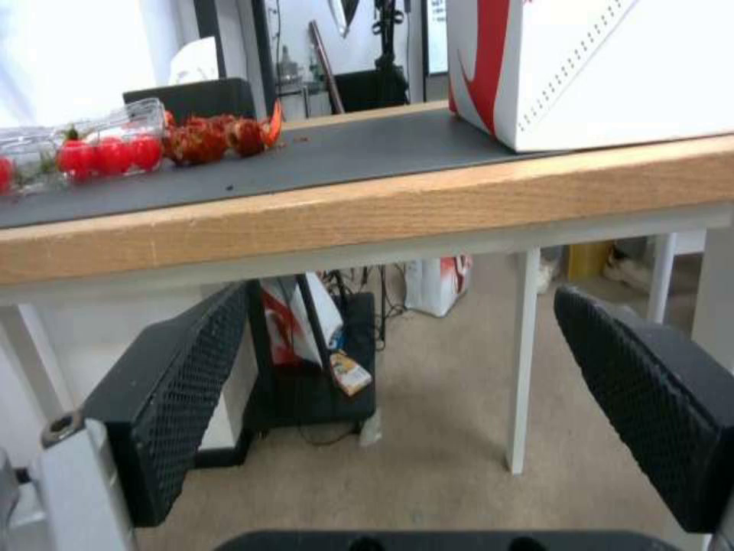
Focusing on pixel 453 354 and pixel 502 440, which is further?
pixel 453 354

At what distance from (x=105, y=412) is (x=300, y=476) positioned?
1.12 m

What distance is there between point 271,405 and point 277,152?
0.97 meters

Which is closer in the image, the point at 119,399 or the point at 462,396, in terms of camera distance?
the point at 119,399

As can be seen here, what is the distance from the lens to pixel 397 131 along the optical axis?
422 mm

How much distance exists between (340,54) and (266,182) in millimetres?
2681

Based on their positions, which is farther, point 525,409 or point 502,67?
point 525,409

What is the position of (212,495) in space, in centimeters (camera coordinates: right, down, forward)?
(-45.1, 47.7, 107.7)

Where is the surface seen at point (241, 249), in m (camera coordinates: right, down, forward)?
(-0.075, -0.013, 0.219)

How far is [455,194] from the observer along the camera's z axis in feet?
0.66

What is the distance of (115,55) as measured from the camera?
2.553ft

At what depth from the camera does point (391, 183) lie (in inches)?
8.65

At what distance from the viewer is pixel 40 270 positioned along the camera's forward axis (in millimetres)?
222

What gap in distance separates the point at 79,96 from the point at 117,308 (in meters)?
0.42

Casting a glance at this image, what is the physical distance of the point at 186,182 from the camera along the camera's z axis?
1.001 feet

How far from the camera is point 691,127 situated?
0.21 metres

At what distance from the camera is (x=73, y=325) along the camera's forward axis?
1.02m

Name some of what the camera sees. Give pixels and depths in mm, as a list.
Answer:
- orange food (217,138): 391 mm
